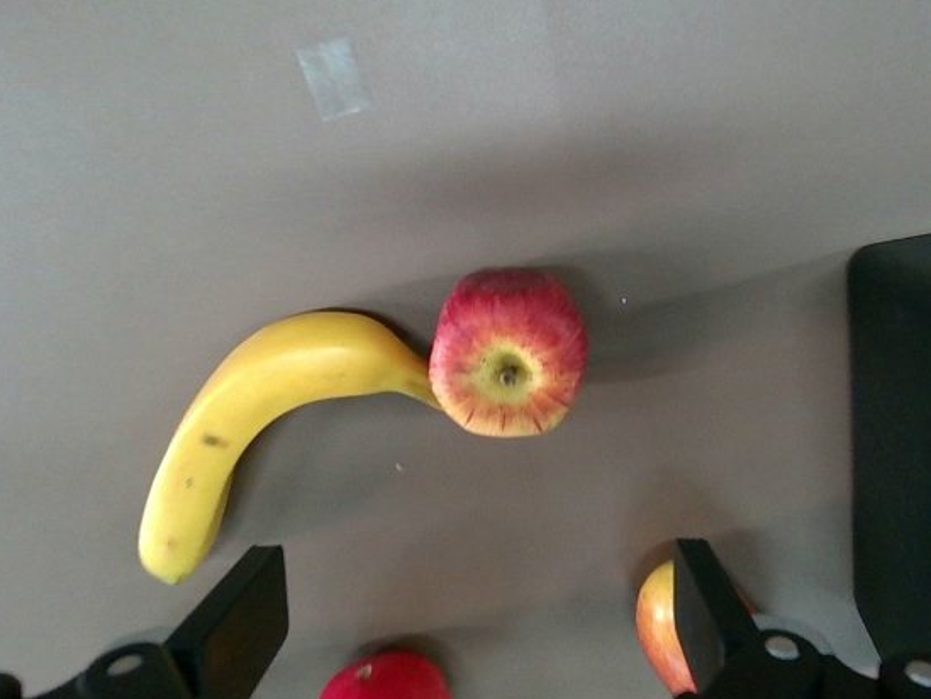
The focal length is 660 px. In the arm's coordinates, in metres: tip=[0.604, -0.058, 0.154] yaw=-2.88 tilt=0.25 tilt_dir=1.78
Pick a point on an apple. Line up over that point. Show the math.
Apple: at (511, 338)
Where the gripper would land: (501, 380)
Gap right in the image ≈ 0.004 m
Gap up in the image ≈ 0.018 m
Image right, in the arm's axes = (cos(yaw), sin(yaw)) = (cos(-2.88), sin(-2.88)) = (-0.966, -0.259)
Image up, in the arm's axes = (-sin(yaw), cos(yaw)) = (0.259, -0.966)
Move = gap right · image right + gap up · image up = 0.004 · (-0.966, -0.259) + 0.018 · (0.259, -0.966) = (0.001, -0.018) m
New position = tip + move = (0.604, -0.058) + (0.001, -0.018) = (0.605, -0.076) m
Distance to move = √(0.001² + (-0.018)²) = 0.018 m
Lined up already (within 0.02 m)? 0.018 < 0.02, so yes
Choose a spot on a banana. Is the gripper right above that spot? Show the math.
Banana: at (314, 355)
Where the gripper would land: (501, 380)
Gap right in the image ≈ -0.083 m
Gap up in the image ≈ 0.000 m
Image right, in the arm's axes = (cos(yaw), sin(yaw)) = (cos(-2.88), sin(-2.88)) = (-0.966, -0.259)
Image up, in the arm's axes = (-sin(yaw), cos(yaw)) = (0.259, -0.966)
Move = gap right · image right + gap up · image up = -0.083 · (-0.966, -0.259) + 0.000 · (0.259, -0.966) = (0.080, 0.021) m
New position = tip + move = (0.604, -0.058) + (0.080, 0.021) = (0.684, -0.037) m
Distance to move = √(0.080² + 0.021²) = 0.083 m
Lined up (within 0.02 m)? 0.083 ≥ 0.02, so no
